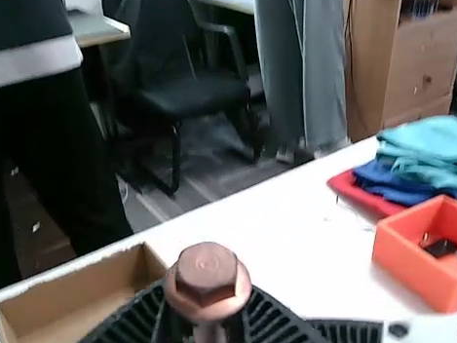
What is the depth value of the cardboard box at [43, 323]?
Answer:
43.3 centimetres.
What is the depth value of the bolt at [205, 265]?
Answer:
11.7 centimetres.
What width must the gripper clear to close on the bolt at [205, 265]?
Answer:
1.6 centimetres.
